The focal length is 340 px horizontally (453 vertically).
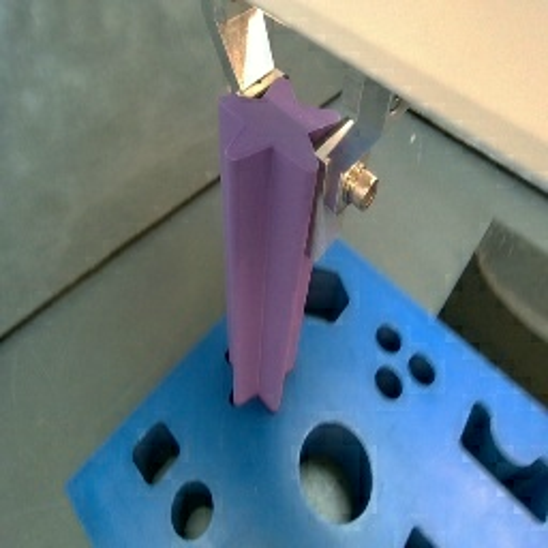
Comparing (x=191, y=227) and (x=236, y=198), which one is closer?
(x=236, y=198)

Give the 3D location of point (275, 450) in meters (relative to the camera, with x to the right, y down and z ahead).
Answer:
(0.004, 0.077, 0.196)

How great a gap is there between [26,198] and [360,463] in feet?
0.99

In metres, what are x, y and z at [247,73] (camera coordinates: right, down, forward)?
(-0.008, -0.058, 0.128)

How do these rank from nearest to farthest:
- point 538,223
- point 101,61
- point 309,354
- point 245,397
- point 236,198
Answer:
point 236,198 < point 245,397 < point 309,354 < point 101,61 < point 538,223

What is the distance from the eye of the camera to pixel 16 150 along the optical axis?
0.901ft

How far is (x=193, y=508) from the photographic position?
0.21 meters

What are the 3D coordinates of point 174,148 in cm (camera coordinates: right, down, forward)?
(-9.9, -10.2, 35.6)

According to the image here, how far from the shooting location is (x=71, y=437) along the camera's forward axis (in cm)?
24.0

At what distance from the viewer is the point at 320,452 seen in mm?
228

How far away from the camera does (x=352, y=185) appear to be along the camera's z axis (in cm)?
11.3

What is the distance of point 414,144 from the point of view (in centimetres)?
44.4

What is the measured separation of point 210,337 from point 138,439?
6.6 centimetres

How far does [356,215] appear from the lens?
37.1 cm

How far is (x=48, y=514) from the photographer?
0.22 m

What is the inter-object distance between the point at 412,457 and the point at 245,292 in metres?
0.13

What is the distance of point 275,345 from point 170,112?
26.3 cm

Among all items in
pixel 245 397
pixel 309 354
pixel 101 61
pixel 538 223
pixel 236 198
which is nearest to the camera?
pixel 236 198

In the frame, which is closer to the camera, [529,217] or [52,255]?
[52,255]

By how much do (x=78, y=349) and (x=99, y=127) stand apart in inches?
6.08

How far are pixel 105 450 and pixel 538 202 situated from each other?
0.49 metres

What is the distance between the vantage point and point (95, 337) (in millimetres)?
281

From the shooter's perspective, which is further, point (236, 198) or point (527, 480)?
point (527, 480)
